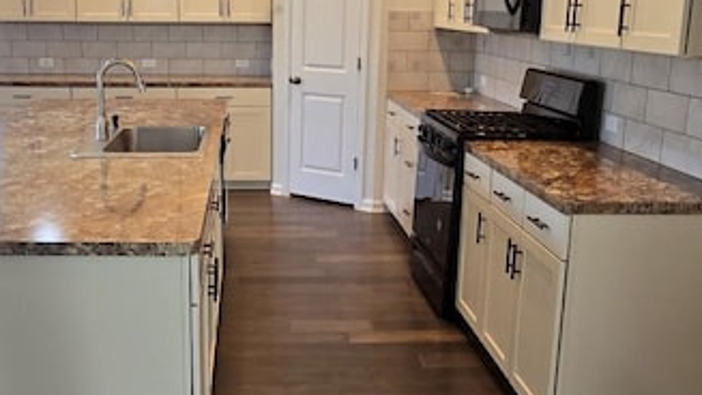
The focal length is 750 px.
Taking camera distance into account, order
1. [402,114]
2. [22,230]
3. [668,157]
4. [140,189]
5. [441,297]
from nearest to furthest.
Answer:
1. [22,230]
2. [140,189]
3. [668,157]
4. [441,297]
5. [402,114]

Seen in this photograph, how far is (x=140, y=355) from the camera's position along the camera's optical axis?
2.01m

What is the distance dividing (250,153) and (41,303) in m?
4.18

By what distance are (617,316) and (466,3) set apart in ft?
8.27

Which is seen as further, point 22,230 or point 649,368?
point 649,368

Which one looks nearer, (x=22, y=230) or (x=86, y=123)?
(x=22, y=230)

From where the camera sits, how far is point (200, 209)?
216 centimetres

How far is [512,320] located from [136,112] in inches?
87.6

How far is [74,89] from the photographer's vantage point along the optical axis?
5.82 metres

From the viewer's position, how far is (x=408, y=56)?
5374 millimetres

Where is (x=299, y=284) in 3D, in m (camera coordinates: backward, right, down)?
(-4.08, -0.29, 0.47)

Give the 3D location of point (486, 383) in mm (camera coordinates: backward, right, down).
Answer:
(-3131, 534, 747)

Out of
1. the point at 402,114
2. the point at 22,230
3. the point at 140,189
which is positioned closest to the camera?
the point at 22,230

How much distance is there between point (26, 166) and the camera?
2.65 m

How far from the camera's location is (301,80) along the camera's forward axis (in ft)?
18.7

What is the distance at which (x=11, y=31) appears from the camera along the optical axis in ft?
20.2

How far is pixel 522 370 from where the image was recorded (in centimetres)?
283

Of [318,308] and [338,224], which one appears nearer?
[318,308]

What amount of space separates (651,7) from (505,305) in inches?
47.1

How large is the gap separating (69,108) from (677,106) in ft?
10.3

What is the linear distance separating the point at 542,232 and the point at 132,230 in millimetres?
1401

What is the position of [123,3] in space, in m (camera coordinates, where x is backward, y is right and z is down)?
(-6.06, -1.91, -1.63)

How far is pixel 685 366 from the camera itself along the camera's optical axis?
260 centimetres
